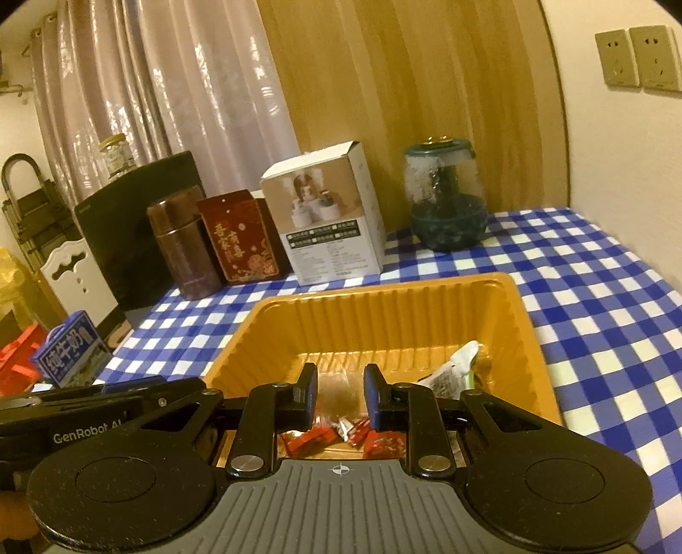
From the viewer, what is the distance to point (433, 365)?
0.291 metres

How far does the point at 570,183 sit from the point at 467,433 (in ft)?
2.089

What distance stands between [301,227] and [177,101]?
1328 mm

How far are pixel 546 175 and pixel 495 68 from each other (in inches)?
8.75

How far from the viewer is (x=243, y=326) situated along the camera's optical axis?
0.321 m

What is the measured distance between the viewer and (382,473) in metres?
0.055

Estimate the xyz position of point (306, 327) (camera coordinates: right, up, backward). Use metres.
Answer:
(-0.037, -0.036, -0.345)

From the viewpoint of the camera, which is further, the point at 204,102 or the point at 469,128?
the point at 204,102

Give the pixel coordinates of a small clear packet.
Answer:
[337, 390]

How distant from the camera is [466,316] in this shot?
28.9 centimetres

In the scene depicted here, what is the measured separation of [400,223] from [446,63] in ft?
1.011

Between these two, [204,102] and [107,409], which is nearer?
[107,409]

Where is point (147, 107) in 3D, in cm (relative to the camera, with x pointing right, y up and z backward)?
(-93.0, 90.3, -113.0)

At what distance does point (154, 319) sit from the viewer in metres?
0.525

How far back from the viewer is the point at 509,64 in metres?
0.384

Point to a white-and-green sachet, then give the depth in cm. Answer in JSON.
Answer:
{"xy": [454, 370], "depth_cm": 23.6}

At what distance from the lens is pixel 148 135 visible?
1219 mm

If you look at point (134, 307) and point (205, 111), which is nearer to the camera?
point (134, 307)

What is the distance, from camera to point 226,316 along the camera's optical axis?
47.4cm
